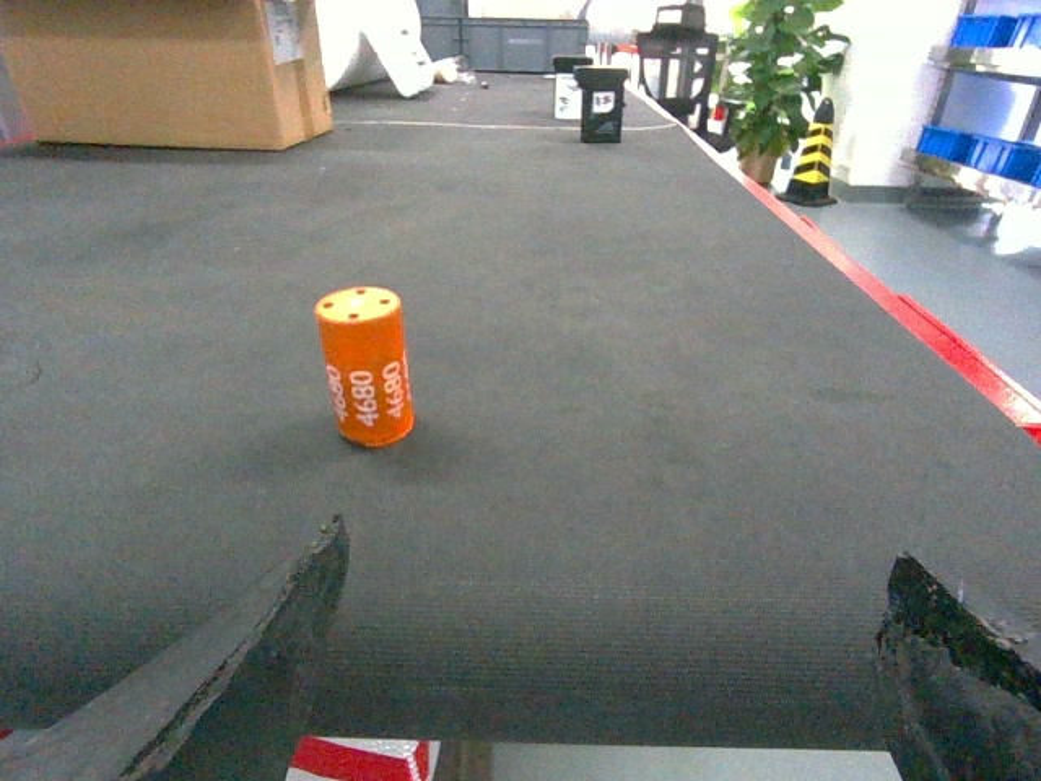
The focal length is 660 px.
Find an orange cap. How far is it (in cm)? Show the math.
Position in the image: (366, 366)
Edges: (354, 286), (383, 446)
Apparent span = √((383 - 354)² + (446 - 286)²) = 163 px
True span ≈ 9.1 cm
Distance from the camera = focal length × true span / apparent span = 660 × 9.1 / 163 = 36.8 cm
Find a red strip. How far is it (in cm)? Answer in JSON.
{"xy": [911, 318], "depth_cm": 56.4}
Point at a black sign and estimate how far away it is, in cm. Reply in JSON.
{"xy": [601, 106], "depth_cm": 122.2}
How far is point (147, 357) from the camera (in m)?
0.46
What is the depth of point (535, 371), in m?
0.45
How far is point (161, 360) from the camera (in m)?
0.46
